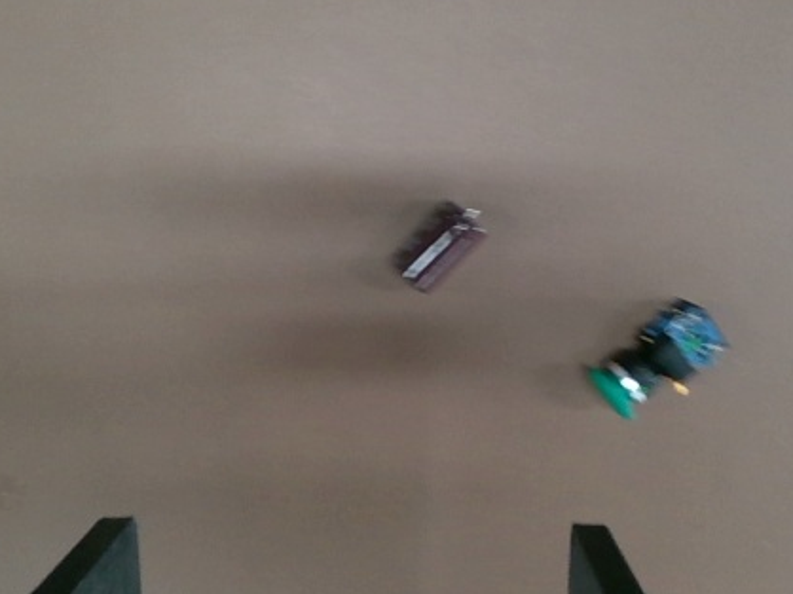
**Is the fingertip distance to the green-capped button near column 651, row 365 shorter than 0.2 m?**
no

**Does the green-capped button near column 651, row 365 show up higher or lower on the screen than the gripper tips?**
higher

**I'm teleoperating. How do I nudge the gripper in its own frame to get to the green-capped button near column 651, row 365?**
right 0.162 m, down 0.031 m, forward 0.281 m

